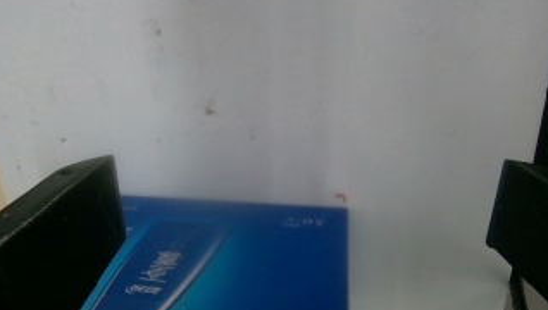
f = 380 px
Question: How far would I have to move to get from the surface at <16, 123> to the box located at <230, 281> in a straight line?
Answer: 27.8 cm

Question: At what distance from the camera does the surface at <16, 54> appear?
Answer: 33.4 cm

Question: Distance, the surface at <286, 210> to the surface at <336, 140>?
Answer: 7.6 cm

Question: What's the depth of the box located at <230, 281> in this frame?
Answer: 24.0 cm

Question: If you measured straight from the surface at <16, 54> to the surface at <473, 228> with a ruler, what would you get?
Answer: 43.1 cm

